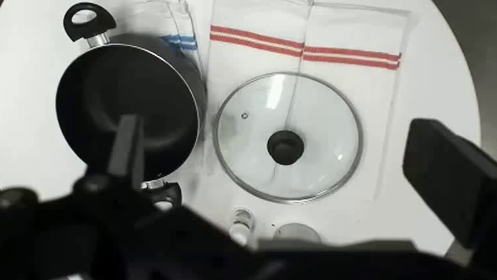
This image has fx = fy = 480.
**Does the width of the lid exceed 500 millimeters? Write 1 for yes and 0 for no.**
0

